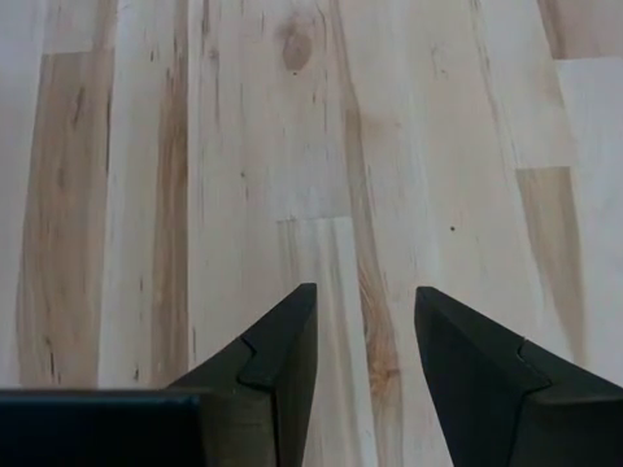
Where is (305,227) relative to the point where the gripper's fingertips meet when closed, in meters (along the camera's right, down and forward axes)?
(-0.017, -0.023, 0.117)

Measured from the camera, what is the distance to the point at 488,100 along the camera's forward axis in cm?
24.2

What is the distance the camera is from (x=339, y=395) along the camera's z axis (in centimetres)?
20.3

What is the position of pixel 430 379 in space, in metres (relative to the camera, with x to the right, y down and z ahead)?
(0.027, 0.033, 0.093)

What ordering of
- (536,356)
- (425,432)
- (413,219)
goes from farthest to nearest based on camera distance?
(413,219)
(425,432)
(536,356)

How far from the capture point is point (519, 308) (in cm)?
21.1

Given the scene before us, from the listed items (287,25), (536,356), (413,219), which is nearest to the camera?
(536,356)

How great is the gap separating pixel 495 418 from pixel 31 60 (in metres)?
0.30

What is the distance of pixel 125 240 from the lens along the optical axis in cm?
22.6

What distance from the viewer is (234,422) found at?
43 mm

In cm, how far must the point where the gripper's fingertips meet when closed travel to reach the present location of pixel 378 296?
10.9

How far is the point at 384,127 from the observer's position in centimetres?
24.0

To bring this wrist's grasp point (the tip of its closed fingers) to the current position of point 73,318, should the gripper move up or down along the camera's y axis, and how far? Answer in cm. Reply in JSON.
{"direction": "down", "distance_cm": 2.3}

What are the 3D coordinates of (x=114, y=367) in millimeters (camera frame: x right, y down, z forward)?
(-97, 66, 209)

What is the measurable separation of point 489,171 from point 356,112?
8.3cm

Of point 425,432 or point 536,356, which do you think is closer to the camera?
point 536,356

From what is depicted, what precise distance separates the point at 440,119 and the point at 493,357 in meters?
0.20

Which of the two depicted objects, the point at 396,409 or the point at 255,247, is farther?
the point at 255,247

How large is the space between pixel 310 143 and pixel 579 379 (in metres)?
0.20

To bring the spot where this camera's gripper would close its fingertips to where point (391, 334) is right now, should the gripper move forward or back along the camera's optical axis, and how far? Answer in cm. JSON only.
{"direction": "forward", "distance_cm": 10.1}

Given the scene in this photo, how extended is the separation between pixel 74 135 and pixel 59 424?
247mm

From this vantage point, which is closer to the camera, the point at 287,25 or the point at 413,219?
the point at 413,219

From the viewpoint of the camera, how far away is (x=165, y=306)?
21.7 cm

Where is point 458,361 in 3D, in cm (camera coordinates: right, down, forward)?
(2.8, 2.4, 7.8)

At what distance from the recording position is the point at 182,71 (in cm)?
25.2

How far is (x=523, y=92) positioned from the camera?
243 millimetres

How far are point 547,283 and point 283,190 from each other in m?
0.15
